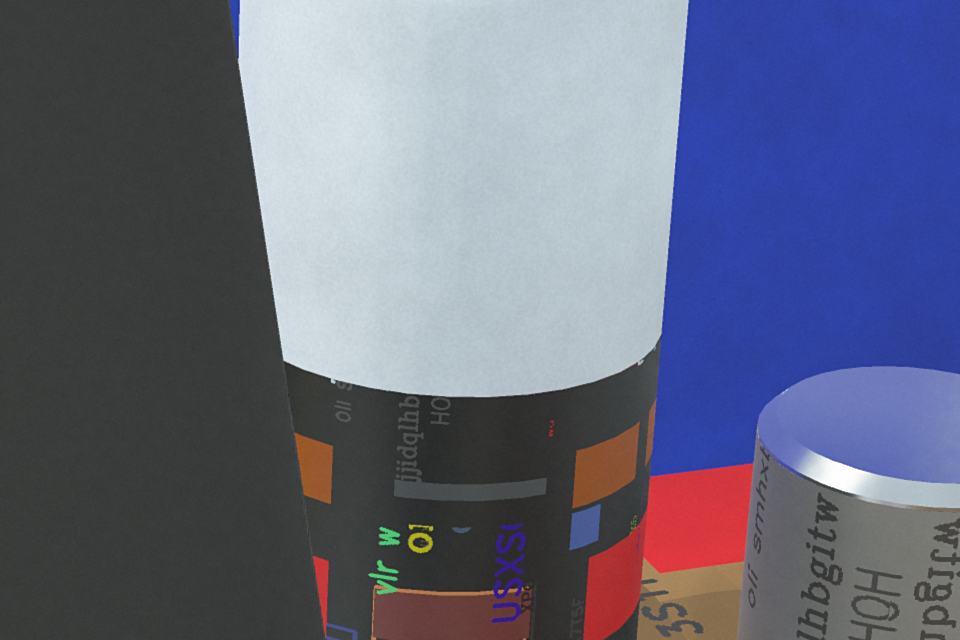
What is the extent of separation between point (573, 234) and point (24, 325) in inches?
11.13

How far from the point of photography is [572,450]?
576 millimetres

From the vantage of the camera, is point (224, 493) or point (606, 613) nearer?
point (224, 493)

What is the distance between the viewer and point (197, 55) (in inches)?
11.46

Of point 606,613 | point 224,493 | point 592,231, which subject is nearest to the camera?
point 224,493

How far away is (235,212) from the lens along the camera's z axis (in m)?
0.302

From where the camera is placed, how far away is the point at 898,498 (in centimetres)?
64.5

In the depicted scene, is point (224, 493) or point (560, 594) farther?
point (560, 594)

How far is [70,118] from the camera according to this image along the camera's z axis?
0.277 m

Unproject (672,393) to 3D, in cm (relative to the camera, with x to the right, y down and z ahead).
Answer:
(7.5, 2.9, 114.3)

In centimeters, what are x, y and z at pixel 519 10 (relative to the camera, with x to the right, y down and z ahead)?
(0.7, -5.6, 53.5)

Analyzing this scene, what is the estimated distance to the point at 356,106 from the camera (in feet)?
1.791

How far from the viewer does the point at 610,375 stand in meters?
0.577

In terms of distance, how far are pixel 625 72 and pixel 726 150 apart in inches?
22.40

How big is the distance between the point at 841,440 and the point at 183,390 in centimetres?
38.4

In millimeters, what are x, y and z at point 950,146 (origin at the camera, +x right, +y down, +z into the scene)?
(190, -70, 1190)

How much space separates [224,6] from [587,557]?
0.307 m

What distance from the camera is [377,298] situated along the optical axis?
0.558 metres

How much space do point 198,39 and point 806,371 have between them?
2.982 feet

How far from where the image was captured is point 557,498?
0.578 metres

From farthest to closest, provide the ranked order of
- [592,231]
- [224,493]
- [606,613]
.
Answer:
1. [606,613]
2. [592,231]
3. [224,493]
